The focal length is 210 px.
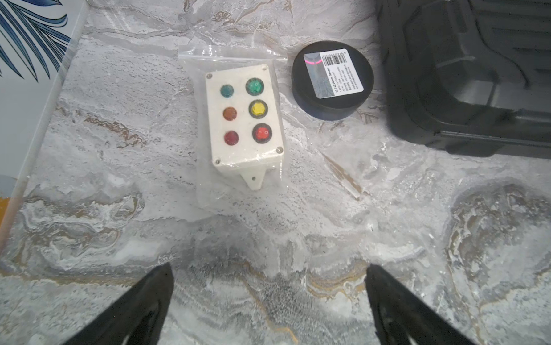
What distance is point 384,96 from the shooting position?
228 millimetres

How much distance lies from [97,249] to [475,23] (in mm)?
344

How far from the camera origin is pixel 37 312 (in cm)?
15.5

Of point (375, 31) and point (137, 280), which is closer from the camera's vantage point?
point (137, 280)

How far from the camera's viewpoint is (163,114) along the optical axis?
0.21 meters

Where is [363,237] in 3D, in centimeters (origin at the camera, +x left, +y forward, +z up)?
(-7.5, 18.3, -5.1)

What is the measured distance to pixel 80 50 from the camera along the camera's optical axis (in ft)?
0.76

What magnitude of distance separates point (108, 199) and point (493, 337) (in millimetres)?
324

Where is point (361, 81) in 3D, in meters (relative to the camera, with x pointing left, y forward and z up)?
(-0.085, 0.206, 0.085)

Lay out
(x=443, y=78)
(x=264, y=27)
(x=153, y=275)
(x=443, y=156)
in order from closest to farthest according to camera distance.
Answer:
(x=153, y=275) → (x=443, y=78) → (x=443, y=156) → (x=264, y=27)

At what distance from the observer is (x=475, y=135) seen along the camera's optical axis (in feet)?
0.55

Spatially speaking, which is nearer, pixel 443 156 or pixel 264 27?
pixel 443 156

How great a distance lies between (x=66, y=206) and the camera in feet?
0.58

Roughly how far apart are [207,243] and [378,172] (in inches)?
6.57

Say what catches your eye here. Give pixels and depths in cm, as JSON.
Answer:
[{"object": "bag", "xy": [244, 114], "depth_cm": 16.9}, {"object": "black round puck", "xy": [332, 79], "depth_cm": 20.6}]

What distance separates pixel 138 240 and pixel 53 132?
0.472ft

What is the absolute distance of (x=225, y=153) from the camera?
161 mm

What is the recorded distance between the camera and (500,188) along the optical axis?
0.20m
